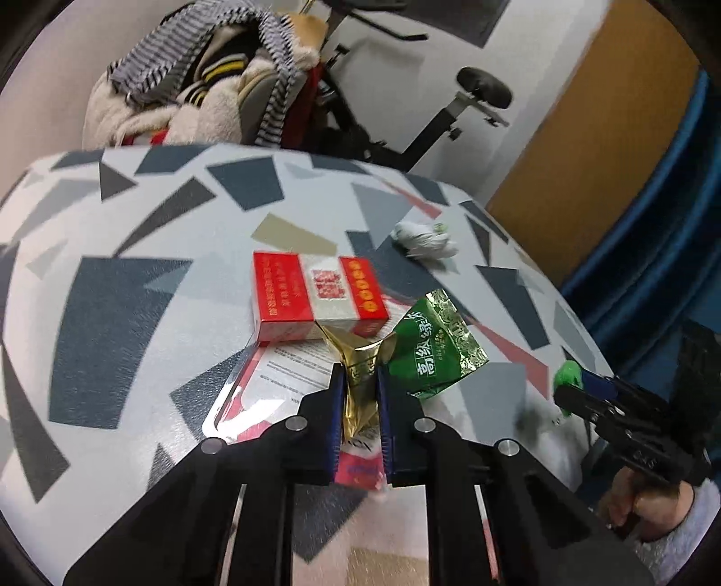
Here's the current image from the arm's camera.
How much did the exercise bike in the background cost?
The photo doesn't show what the bike cost, so I can't tell.

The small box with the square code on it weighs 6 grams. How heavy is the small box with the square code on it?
It weighs 6 grams.

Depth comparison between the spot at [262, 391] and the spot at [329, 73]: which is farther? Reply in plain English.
Farther: the spot at [329, 73]

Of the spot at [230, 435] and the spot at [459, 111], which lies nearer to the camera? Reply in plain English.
The spot at [230, 435] is nearer.

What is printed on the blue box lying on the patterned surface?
The box is red and white, not blue.

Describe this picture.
A black gripper holds a shiny green and gold wrapper over a surface with a geometric pattern, with a small box nearby, an exercise bike and a pile of fabric behind, and a hand holding another device at the right.

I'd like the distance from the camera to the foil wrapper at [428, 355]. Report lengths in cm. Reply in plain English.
Estimated at 12.9 centimetres.

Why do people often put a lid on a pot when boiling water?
A lid keeps the heat in, so the water boils faster.

